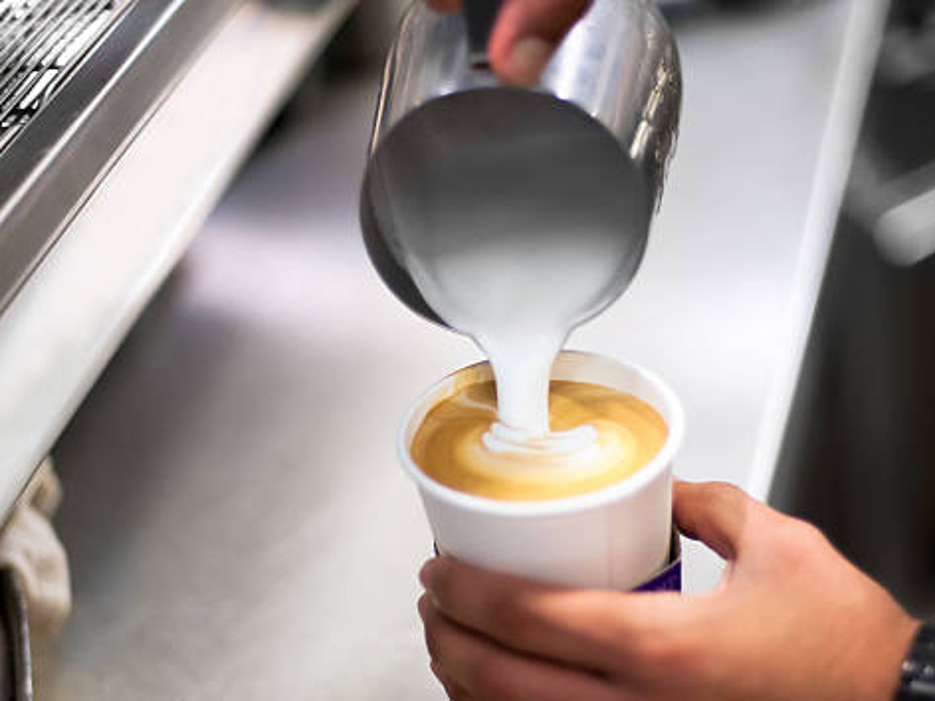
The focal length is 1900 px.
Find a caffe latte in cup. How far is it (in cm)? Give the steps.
Pixel: (571, 482)
Endpoints: (401, 462), (670, 484)
Size in the image = sqrt((670 - 401)^2 + (484 - 462)^2) = 270 px
Physical size ≈ 8.4 cm
Distance from the camera = focal length * physical size / size in the image = 1900 * 8.4 / 270 = 59.1 cm
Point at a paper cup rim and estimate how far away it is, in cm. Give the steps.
Pixel: (563, 501)
Endpoints: (405, 470), (680, 440)
Size in the image = sqrt((680 - 405)^2 + (470 - 440)^2) = 277 px
Physical size ≈ 8.2 cm
Distance from the camera = focal length * physical size / size in the image = 1900 * 8.2 / 277 = 56.2 cm
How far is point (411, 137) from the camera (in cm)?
57.1
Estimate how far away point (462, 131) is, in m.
0.569
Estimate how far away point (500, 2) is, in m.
0.561
